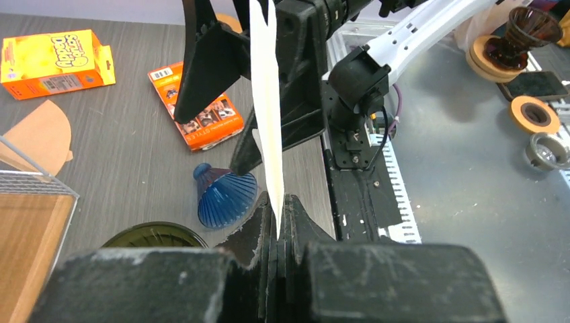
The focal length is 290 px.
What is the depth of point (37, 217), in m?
0.388
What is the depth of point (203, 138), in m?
0.468
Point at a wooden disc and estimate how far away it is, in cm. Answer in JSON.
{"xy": [533, 114], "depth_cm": 60.6}
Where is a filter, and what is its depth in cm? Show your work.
Position in the image: (226, 190)
Edge pixels: (198, 197), (257, 190)
Span in the image = sqrt((257 - 198)^2 + (197 - 190)^2) = 59 px
Physical span: about 8.4 cm
Distance from the camera = focal length * physical span / span in the image = 290 * 8.4 / 59 = 41.3 cm
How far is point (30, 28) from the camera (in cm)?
56.1
